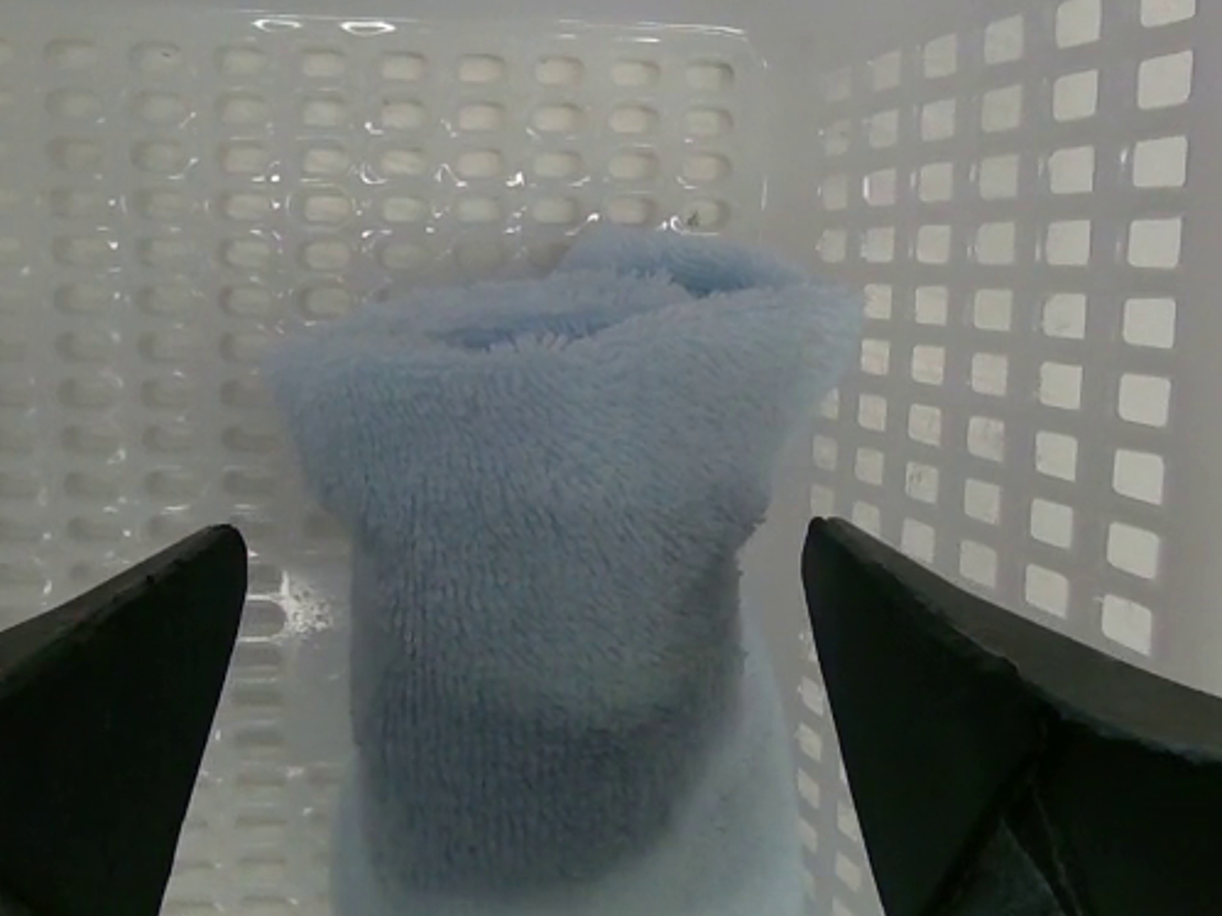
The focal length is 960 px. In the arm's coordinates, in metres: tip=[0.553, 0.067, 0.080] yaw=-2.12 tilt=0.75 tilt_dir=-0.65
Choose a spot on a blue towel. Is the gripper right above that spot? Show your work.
Blue towel: at (544, 454)
Spot straight below the gripper: (526, 532)
Error right in the image ≈ 0.001 m
Error up in the image ≈ 0.018 m
Image right, in the arm's axes = (cos(yaw), sin(yaw)) = (cos(-2.12), sin(-2.12)) = (-0.522, -0.853)
Image up, in the arm's axes = (-sin(yaw), cos(yaw)) = (0.853, -0.522)
Move = error right × image right + error up × image up = 0.001 × (-0.522, -0.853) + 0.018 × (0.853, -0.522) = (0.015, -0.010) m
Target = tip + move = (0.553, 0.067) + (0.015, -0.010) = (0.568, 0.057) m
Distance to move = √(0.015² + (-0.010)²) = 0.018 m
Lined up (within 0.02 m)? 0.018 < 0.02, so yes
